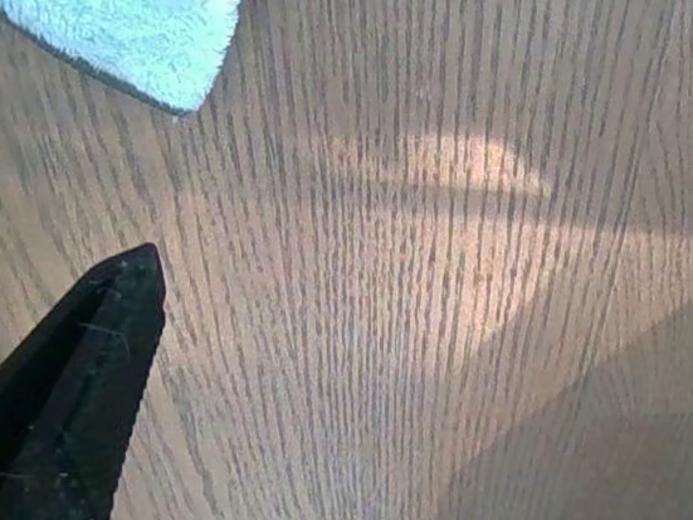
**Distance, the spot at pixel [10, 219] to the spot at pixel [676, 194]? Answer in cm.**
The distance separating the spot at pixel [10, 219] and the spot at pixel [676, 194] is roughly 23.4 cm.

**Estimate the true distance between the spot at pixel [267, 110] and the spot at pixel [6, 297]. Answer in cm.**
A string stretched from the spot at pixel [267, 110] to the spot at pixel [6, 297] would measure 12.7 cm.

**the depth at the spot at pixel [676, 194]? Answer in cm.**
From the viewpoint of this photo, the spot at pixel [676, 194] is 29.1 cm away.

